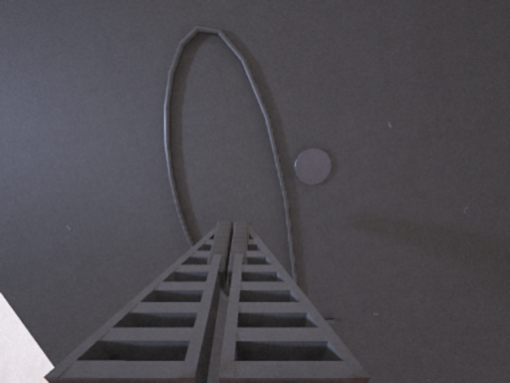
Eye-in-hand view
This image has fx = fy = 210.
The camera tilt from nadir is 14 deg.
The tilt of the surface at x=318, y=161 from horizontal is 0 deg.
